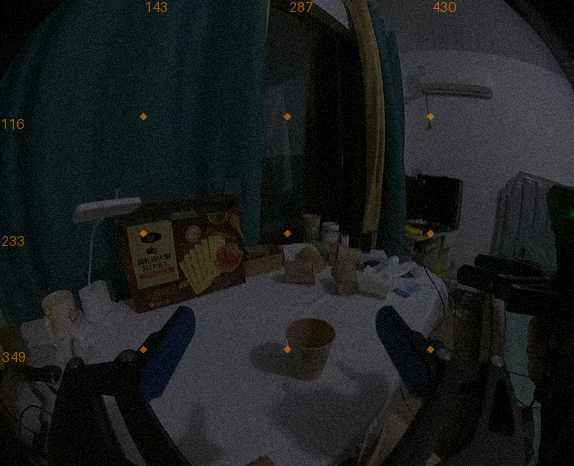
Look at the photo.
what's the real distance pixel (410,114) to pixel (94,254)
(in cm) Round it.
Approximately 268 cm.
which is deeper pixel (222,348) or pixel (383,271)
The farther one is pixel (383,271).
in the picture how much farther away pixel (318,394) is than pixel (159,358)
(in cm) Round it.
Just about 21 cm.
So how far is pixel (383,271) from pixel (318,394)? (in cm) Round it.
I get 50 cm.
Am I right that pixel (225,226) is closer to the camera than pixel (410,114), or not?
yes
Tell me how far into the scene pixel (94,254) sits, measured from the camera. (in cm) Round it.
Roughly 44 cm.
